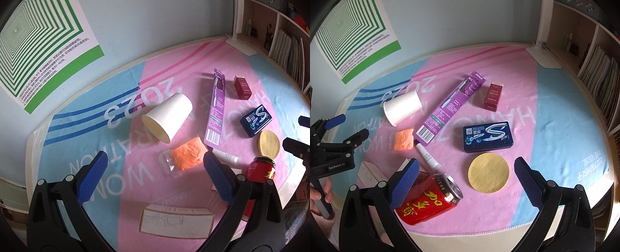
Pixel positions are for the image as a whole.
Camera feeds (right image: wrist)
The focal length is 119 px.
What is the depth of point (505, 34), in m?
0.393
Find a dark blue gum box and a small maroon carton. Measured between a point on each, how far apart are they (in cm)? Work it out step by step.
Dark blue gum box: at (487, 137), depth ~ 21.6 cm
Small maroon carton: at (493, 96), depth ~ 24.6 cm
Offset in the image plane ~ 8.5 cm
Depth offset = 24.6 - 21.6 = 3.0 cm
Total distance = sqrt(offset in the image plane**2 + depth offset**2) = sqrt(8.5**2 + 3.0**2) = 9.0 cm
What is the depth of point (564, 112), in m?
0.233
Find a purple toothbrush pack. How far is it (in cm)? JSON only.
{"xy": [449, 107], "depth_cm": 26.9}
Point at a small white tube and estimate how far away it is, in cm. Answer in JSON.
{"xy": [427, 156], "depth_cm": 22.5}
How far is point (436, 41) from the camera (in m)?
0.400
